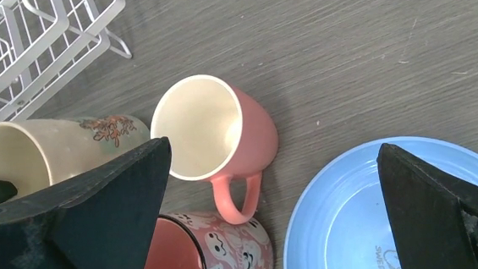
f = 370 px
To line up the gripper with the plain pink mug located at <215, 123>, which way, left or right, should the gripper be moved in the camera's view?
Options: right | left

left

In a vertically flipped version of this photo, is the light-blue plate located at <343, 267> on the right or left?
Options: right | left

right

